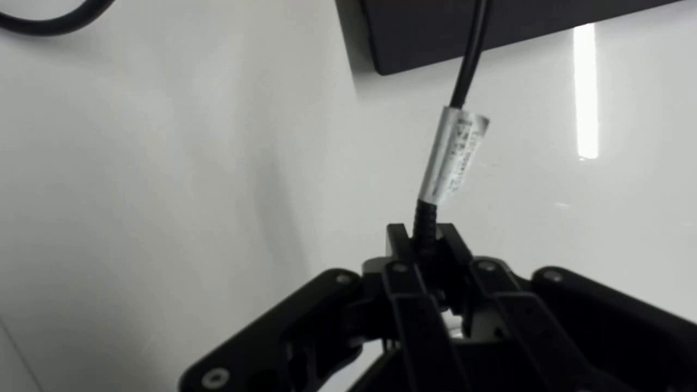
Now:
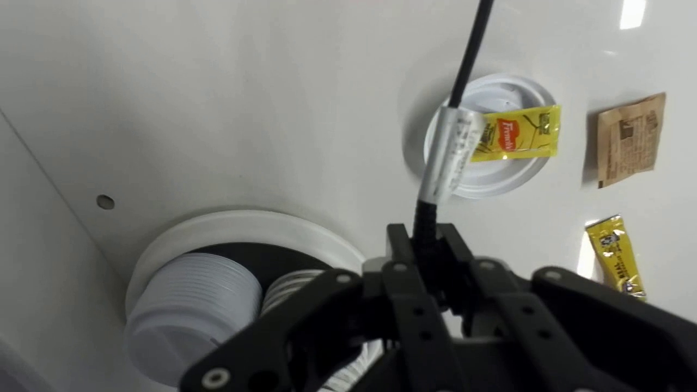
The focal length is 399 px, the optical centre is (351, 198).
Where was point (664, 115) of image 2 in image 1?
hidden
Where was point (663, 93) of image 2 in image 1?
hidden
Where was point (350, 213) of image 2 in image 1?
out of view
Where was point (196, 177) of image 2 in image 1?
out of view
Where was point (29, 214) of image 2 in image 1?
out of view
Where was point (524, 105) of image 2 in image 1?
hidden
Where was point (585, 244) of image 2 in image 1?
out of view
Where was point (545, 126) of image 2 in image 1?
hidden
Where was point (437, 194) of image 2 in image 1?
moved
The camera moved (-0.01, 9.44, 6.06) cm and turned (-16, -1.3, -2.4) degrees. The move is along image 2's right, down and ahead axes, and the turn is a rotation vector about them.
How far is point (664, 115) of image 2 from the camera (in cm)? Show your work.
Match in image 1: hidden, so can't triangulate
Depth by eye ≈ 27.6 cm
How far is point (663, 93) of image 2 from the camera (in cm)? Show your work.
Match in image 1: hidden, so can't triangulate
Depth by eye ≈ 26.8 cm
